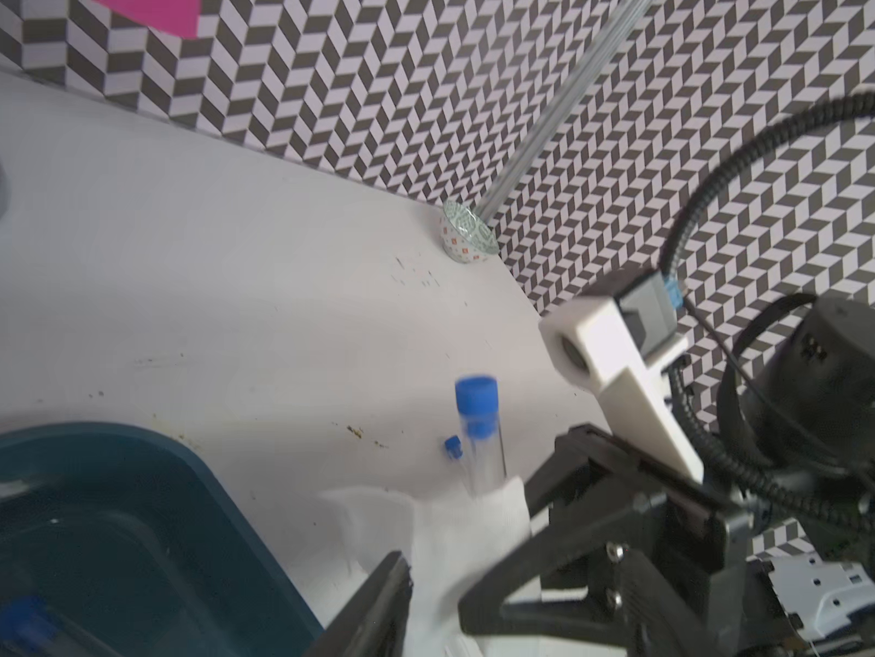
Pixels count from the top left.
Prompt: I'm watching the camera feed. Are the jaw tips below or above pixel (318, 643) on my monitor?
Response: above

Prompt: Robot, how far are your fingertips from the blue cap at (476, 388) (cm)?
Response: roughly 5.8 centimetres

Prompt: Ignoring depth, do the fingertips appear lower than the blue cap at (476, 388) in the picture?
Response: yes

